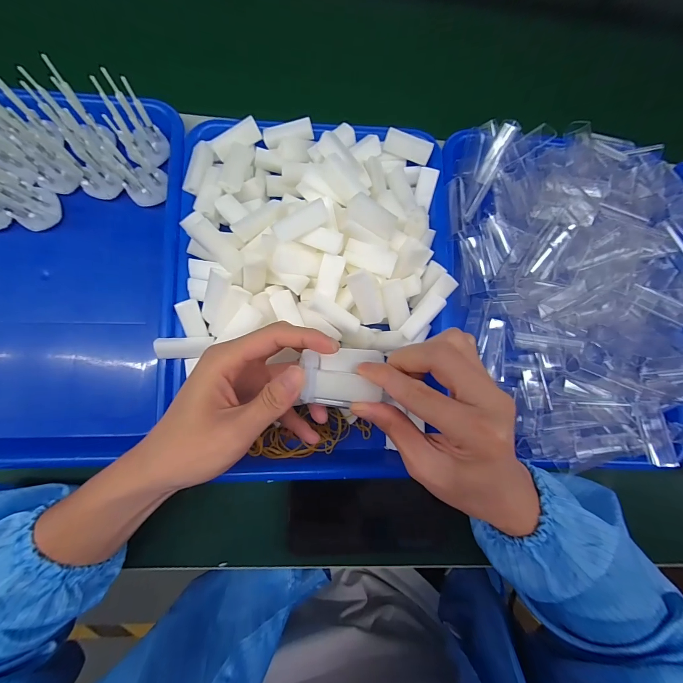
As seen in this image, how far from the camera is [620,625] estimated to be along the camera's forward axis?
0.827ft

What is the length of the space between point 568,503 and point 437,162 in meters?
0.314

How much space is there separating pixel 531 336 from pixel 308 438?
0.234 m

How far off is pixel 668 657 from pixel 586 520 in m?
0.130

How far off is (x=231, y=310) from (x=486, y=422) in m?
0.205

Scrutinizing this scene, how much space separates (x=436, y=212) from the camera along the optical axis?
314 millimetres

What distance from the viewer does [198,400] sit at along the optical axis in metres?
0.205

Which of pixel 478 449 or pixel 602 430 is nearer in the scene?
pixel 478 449

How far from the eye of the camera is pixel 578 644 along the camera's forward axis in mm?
261

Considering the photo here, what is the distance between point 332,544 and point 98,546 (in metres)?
0.344

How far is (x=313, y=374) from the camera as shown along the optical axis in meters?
0.211

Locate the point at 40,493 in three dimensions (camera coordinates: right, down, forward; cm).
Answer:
(-23.7, 11.9, 25.5)

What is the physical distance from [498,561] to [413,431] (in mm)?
128

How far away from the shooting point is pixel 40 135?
0.293 m

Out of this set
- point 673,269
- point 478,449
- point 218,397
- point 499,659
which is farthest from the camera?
point 673,269

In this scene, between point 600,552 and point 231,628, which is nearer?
point 600,552

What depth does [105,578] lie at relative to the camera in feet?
0.826

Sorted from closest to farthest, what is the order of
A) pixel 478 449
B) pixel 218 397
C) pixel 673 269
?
pixel 478 449 → pixel 218 397 → pixel 673 269

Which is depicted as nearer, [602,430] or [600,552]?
[600,552]

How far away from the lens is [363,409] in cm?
21.2

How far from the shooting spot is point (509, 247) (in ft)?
1.027

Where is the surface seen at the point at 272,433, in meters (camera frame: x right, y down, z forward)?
(-0.064, 0.085, 0.299)

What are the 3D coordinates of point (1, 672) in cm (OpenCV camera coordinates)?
(-23.7, 23.0, 22.6)
